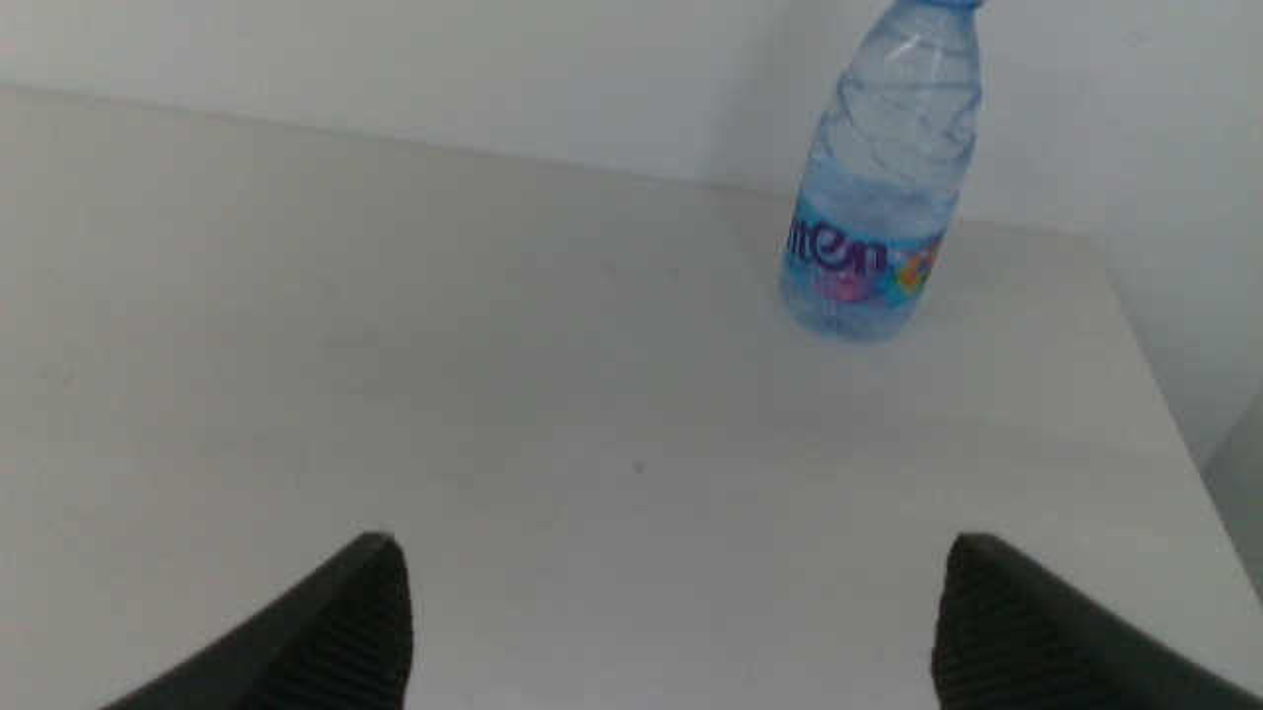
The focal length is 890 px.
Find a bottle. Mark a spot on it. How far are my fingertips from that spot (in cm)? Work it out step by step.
Where the fingertips would meet: at (680, 592), depth ≈ 11.9 cm
Bottle: at (892, 144), depth ≈ 35.6 cm
Ahead = object depth - fingertip depth = 35.6 - 11.9 = 23.7 cm
Right of the fingertips ≈ 9.8 cm
Down from the fingertips ≈ -11.5 cm
Total distance = √(ahead² + right² + down²) = √(23.7² + 9.8² + (-11.5)²) = 28.1 cm
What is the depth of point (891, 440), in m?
0.37
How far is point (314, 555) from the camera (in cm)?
30.6
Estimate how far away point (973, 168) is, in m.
0.49
